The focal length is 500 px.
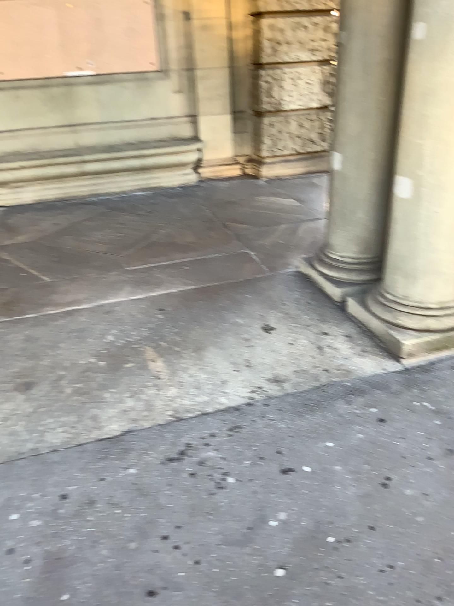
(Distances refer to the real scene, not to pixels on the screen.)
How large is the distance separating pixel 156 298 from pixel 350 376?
144cm

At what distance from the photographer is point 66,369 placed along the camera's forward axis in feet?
8.78

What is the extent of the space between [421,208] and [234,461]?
146 cm

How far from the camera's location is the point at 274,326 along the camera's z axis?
2.98m

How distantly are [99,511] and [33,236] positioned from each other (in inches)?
132

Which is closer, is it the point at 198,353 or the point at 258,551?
the point at 258,551

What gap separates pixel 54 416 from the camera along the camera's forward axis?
2.34 metres

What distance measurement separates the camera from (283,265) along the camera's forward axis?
3.77m

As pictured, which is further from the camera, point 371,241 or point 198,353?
point 371,241

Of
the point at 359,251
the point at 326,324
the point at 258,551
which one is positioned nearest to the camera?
the point at 258,551

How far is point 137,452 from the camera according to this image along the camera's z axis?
211 centimetres

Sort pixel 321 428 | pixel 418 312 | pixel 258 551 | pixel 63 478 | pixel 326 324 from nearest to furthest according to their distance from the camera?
pixel 258 551 < pixel 63 478 < pixel 321 428 < pixel 418 312 < pixel 326 324

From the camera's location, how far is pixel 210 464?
2.04m

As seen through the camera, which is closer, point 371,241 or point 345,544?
point 345,544

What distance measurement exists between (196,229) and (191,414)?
98.7 inches

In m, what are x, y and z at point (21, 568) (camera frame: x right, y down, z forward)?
(-0.68, 0.90, 1.66)

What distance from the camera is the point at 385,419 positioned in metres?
2.23

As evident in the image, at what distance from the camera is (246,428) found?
87.4 inches

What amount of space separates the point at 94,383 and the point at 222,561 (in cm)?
119

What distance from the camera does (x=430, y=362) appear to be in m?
2.58

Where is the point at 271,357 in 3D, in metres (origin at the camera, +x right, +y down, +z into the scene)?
(0.25, 0.33, 2.70)

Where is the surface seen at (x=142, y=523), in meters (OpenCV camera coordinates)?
(-0.30, 0.81, 1.80)

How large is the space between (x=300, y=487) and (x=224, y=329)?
4.03ft
